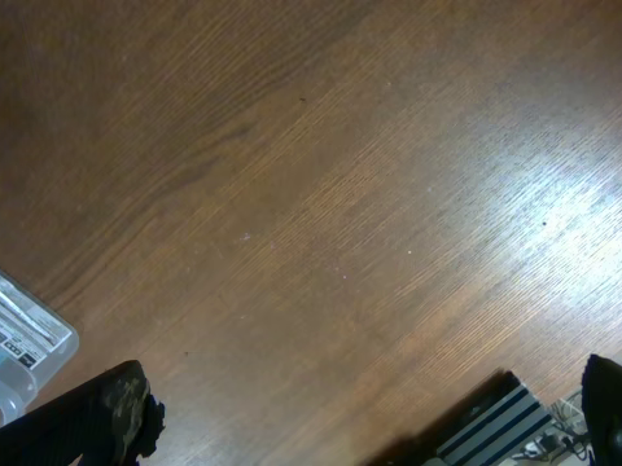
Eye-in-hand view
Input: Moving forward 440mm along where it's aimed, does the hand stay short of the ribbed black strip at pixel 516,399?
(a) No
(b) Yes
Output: (a)
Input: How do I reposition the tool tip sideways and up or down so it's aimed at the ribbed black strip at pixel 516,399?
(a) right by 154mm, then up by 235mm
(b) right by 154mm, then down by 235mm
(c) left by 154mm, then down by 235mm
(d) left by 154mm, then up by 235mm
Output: (b)
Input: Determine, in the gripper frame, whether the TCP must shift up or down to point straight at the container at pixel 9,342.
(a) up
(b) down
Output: (b)
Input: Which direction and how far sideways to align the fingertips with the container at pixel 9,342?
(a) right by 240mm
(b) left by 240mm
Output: (b)
